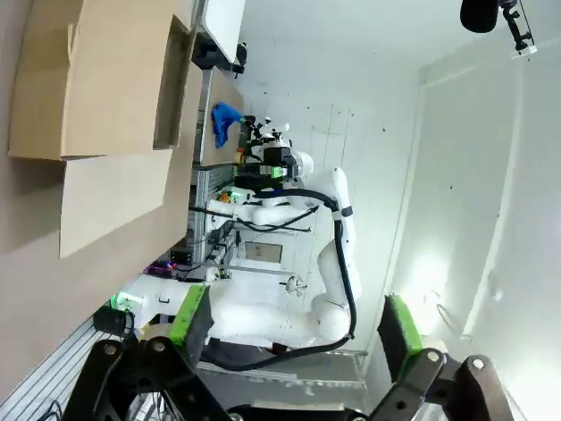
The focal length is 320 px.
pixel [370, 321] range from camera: 3.67 metres.
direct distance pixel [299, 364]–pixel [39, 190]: 3.49 metres.
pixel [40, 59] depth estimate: 0.27 metres.
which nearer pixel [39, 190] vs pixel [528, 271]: Pixel [39, 190].
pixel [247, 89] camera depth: 3.14 metres.
